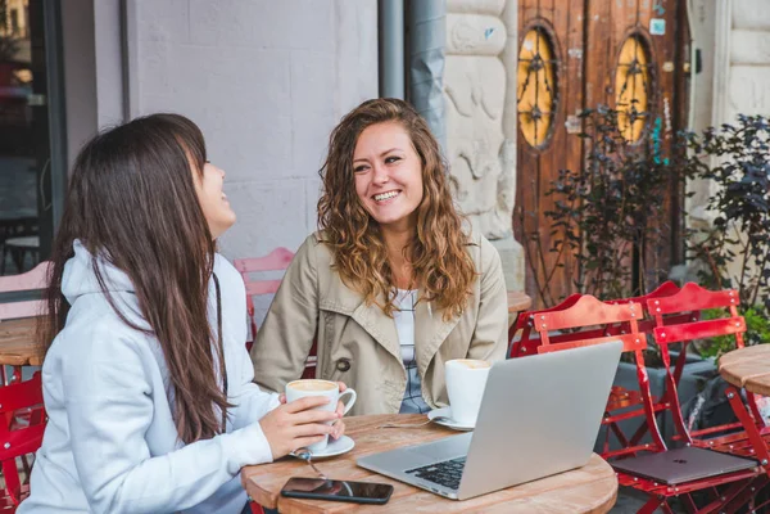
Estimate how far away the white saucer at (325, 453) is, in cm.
211.7
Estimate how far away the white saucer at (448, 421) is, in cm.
233.6
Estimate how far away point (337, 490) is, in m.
1.876
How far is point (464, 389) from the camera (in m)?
2.234
